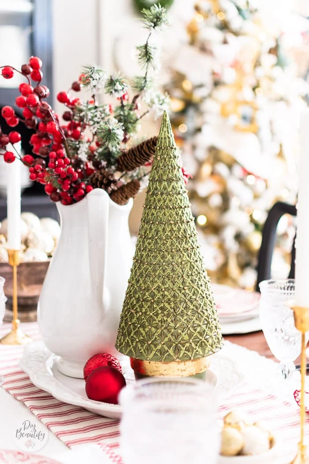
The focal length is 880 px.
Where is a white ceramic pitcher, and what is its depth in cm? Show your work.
Position in the image: (86, 281)
Opposite edges: (68, 374), (103, 189)
Span in the image = sqrt((103 - 68)^2 + (374 - 189)^2) = 188 px
Real span ≈ 23.6 cm
Distance from the camera = focal length * real span / span in the image = 880 * 23.6 / 188 = 110.5 cm
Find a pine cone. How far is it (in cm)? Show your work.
Position in the image: (137, 155)
Opposite edges: (117, 169), (157, 139)
Span in the image = sqrt((157 - 117)^2 + (169 - 139)^2) = 50 px
Real span ≈ 6.2 cm
Distance from the camera = focal length * real span / span in the image = 880 * 6.2 / 50 = 109.1 cm
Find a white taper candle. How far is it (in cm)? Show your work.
Position in the image: (14, 203)
Opposite edges: (13, 249), (16, 144)
Span in the image = sqrt((16 - 13)^2 + (249 - 144)^2) = 105 px
Real span ≈ 15.9 cm
Distance from the camera = focal length * real span / span in the image = 880 * 15.9 / 105 = 133.3 cm
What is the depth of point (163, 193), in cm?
102.5
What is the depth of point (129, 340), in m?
1.01
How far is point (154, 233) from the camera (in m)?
1.02
